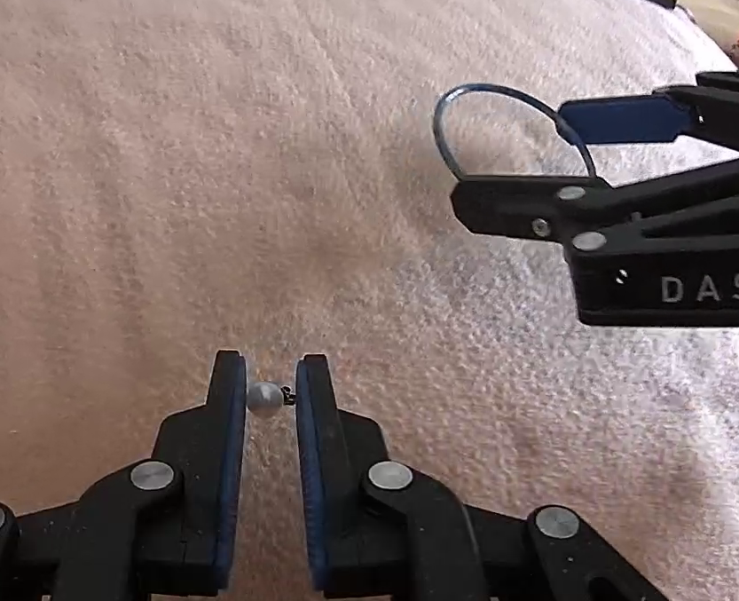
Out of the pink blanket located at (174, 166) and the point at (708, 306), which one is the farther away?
the pink blanket located at (174, 166)
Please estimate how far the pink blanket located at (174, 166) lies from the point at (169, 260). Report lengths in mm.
38 millimetres
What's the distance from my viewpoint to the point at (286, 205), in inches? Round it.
7 inches
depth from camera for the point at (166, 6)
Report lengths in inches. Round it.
8 inches
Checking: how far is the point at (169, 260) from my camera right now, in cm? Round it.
15 centimetres
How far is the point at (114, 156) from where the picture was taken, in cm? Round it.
17 centimetres
